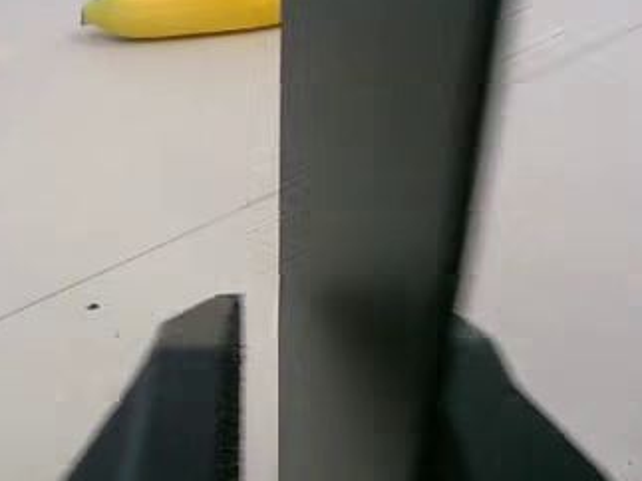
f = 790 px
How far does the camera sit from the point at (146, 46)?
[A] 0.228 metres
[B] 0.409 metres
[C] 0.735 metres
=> [B] 0.409 metres
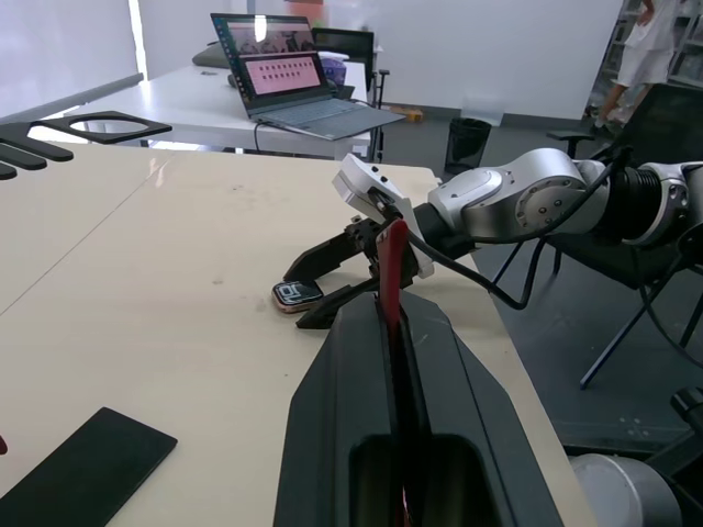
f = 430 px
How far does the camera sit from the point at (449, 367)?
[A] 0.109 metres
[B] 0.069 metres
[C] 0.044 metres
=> [B] 0.069 metres
